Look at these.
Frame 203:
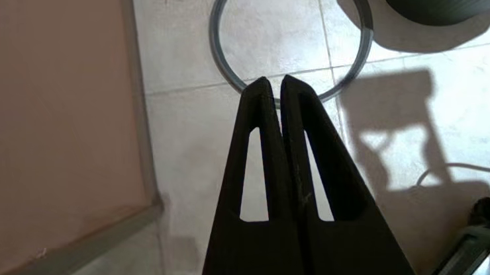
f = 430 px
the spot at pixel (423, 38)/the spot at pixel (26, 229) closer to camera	the spot at pixel (26, 229)
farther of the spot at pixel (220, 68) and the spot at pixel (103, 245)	the spot at pixel (220, 68)
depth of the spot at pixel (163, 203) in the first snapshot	674 mm
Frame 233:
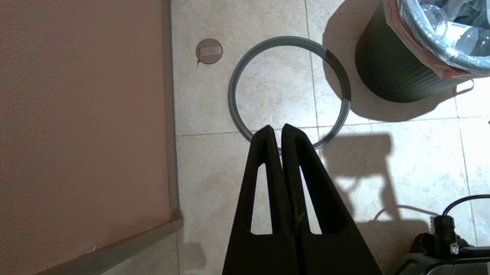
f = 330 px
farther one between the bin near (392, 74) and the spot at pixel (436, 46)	the bin near (392, 74)
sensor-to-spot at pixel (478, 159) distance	681 mm
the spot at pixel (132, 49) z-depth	482 mm
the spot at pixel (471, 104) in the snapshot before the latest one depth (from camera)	681 mm
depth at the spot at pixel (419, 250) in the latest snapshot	584 mm
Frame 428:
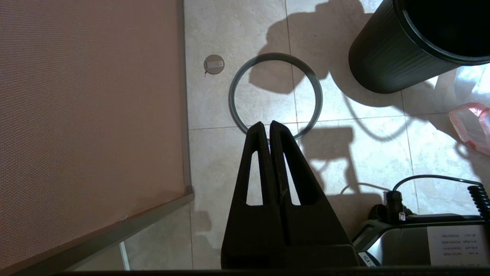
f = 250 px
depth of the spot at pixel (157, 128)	465 mm
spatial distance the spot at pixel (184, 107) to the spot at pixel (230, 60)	193 mm
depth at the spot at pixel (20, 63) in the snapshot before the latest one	263 mm
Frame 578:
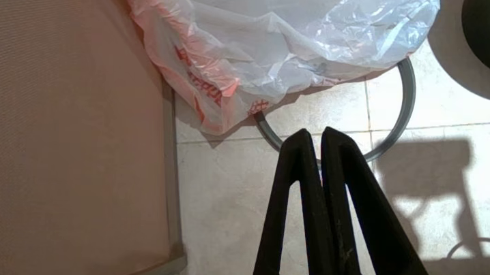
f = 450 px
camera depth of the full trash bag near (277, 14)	562 mm
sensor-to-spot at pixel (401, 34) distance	642 mm
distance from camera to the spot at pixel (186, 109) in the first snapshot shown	680 mm
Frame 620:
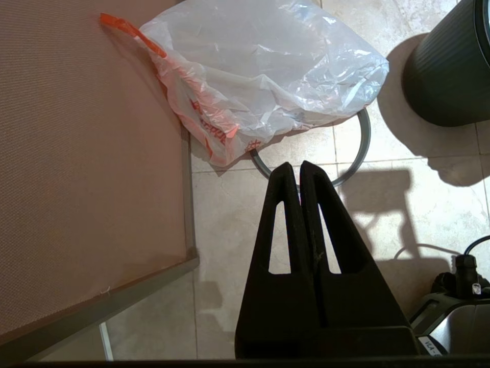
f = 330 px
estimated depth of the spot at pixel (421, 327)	426 mm
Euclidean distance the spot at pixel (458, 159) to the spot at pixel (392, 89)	204 mm
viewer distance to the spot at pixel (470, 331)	395 mm
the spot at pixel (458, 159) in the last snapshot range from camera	670 mm
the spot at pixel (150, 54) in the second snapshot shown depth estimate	568 mm
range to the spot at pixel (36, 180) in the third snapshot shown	219 mm
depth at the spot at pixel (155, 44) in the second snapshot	601 mm
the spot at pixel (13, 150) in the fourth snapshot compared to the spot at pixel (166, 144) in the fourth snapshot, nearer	the spot at pixel (13, 150) in the fourth snapshot
